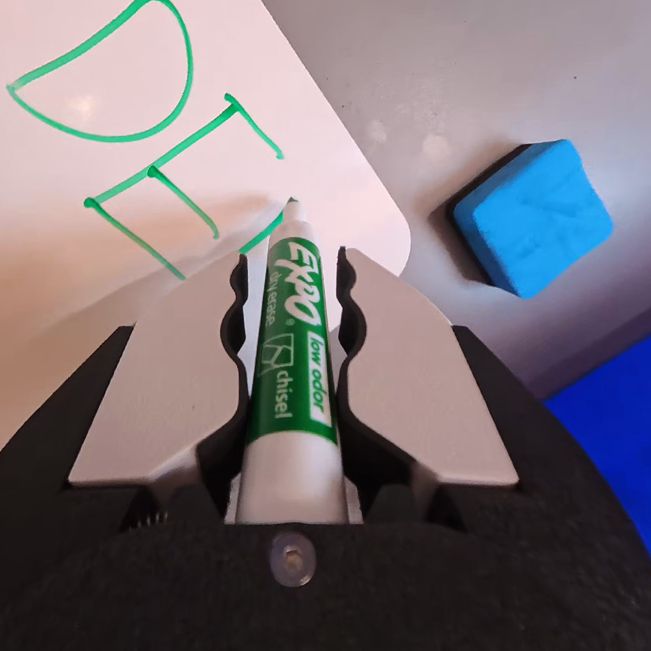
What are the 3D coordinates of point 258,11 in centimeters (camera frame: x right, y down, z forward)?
(-2.5, -11.8, 13.3)

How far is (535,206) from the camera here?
16.4cm

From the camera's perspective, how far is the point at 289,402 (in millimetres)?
74

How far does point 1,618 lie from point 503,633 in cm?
5.8

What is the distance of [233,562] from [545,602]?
0.037 meters

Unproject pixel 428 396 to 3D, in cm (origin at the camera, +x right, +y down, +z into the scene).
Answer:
(1.9, 1.3, 8.0)

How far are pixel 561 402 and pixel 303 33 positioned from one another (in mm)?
211

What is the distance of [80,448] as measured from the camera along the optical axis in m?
0.066

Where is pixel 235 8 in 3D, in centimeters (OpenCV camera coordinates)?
(-3.3, -11.8, 13.1)

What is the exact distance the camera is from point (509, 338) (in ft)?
0.681

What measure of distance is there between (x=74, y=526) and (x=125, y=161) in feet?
0.424

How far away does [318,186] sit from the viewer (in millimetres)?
159

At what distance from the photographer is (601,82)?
0.573 ft

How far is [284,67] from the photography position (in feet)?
0.463

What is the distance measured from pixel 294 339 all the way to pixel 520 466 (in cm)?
4.5

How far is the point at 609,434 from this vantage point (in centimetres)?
19.0

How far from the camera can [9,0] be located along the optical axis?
113 mm
